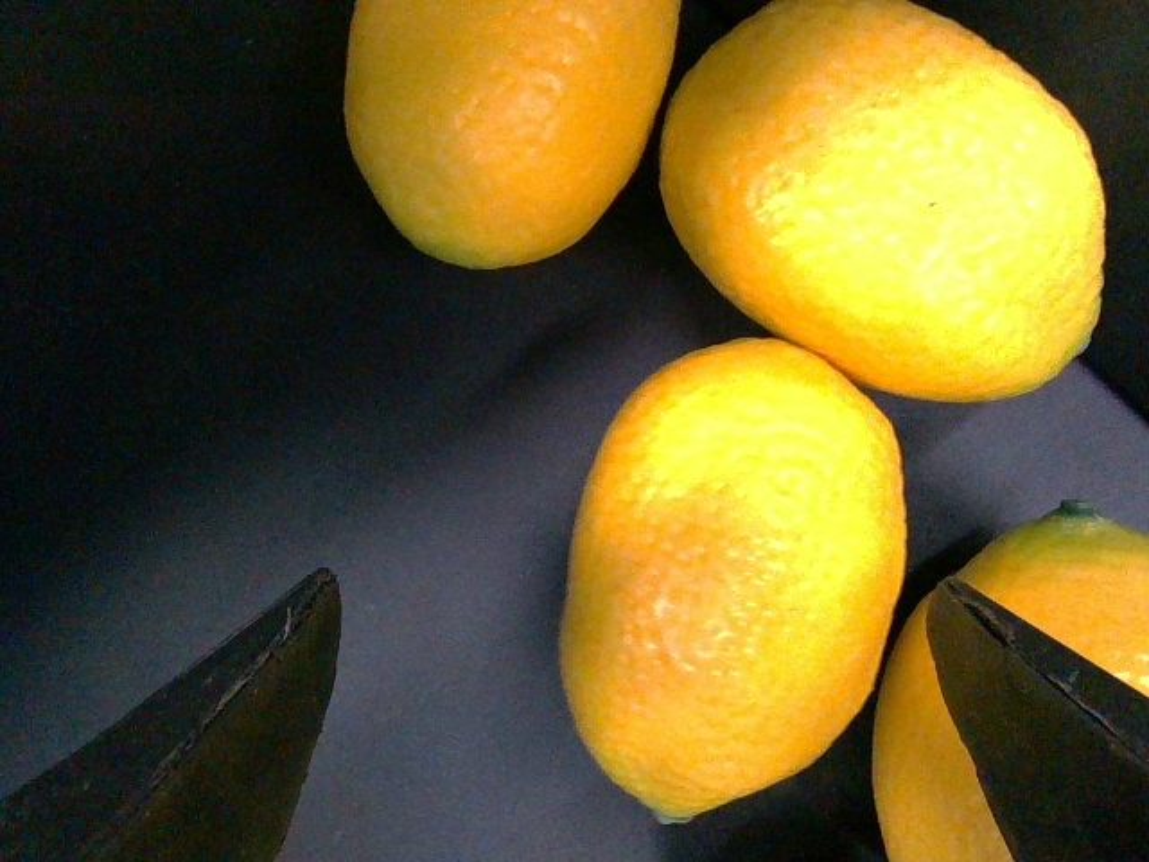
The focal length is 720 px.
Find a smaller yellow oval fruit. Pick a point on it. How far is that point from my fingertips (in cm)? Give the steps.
Where the fingertips would meet: pixel (631, 600), depth ≈ 10.0 cm
Smaller yellow oval fruit: pixel (740, 539), depth ≈ 10.3 cm
Forward = object depth - fingertip depth = 10.3 - 10.0 = 0.3 cm
Right of the fingertips ≈ 1.6 cm
Down from the fingertips ≈ -0.8 cm
Straight-line distance = √(forward² + right² + down²) = √(0.3² + 1.6² + (-0.8)²) = 1.8 cm
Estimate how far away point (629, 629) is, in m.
0.106
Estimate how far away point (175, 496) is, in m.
0.162
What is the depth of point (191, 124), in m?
0.164
